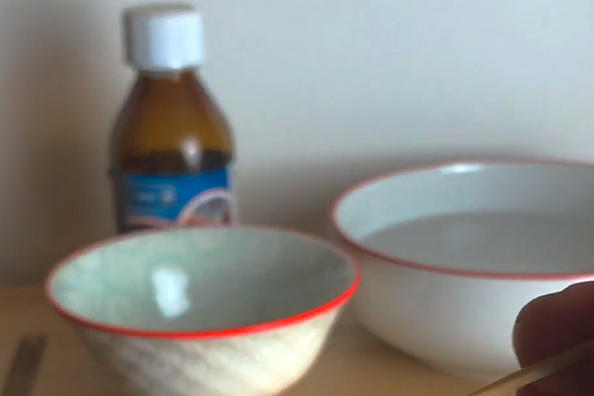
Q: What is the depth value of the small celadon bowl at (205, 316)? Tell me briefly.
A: I'd estimate 60.9 centimetres.
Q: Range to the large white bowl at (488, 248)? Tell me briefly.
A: Estimated at 63.0 centimetres.
